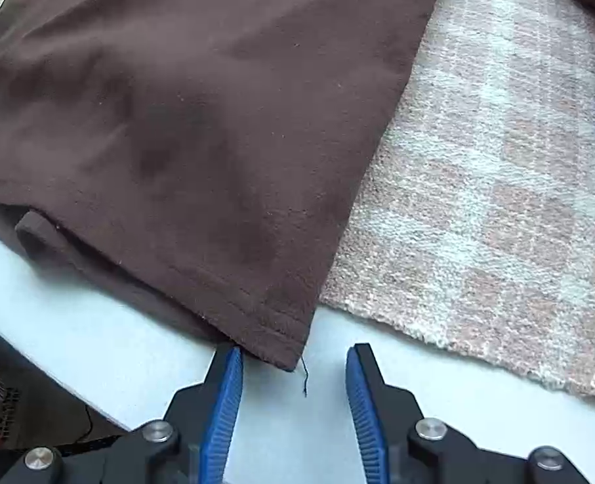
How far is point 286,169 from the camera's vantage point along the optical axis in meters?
0.15

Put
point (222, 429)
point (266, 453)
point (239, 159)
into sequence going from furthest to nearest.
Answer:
point (239, 159) → point (266, 453) → point (222, 429)

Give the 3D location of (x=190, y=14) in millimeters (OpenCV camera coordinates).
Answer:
(-62, -134, 205)

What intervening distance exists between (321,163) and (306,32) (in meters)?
0.08

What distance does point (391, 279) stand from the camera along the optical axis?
0.14 meters

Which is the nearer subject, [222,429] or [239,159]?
[222,429]

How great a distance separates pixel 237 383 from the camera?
0.12m

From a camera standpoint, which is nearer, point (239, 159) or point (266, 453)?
point (266, 453)

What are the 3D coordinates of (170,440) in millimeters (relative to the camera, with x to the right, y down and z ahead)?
(-27, 42, 75)

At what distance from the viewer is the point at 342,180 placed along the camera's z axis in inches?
6.01

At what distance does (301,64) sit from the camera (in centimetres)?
17.5

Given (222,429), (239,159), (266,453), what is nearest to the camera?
(222,429)

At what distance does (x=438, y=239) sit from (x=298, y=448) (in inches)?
3.65

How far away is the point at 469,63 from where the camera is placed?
0.17 meters

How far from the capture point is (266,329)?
0.14 meters

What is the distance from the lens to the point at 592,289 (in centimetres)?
12.9

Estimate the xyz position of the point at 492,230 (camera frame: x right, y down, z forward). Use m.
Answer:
(0.076, -0.005, 0.145)

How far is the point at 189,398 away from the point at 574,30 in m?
0.27

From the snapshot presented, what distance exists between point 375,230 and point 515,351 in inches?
2.79

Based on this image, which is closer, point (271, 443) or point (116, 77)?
point (271, 443)

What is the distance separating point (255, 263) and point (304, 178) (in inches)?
1.46

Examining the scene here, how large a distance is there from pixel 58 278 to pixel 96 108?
0.09 meters

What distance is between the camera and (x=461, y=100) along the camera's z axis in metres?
0.17
